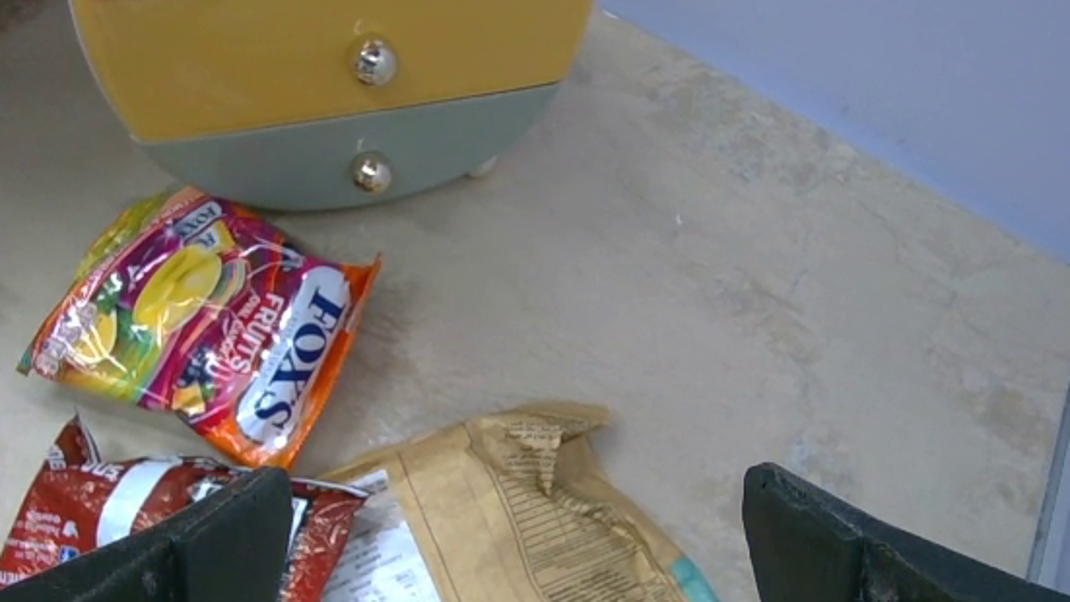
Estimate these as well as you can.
From the image, the width of the fruit candy packet at (195, 315) is estimated at 13.9 centimetres.
From the lens, the fruit candy packet at (195, 315) is about 38.4 centimetres away.
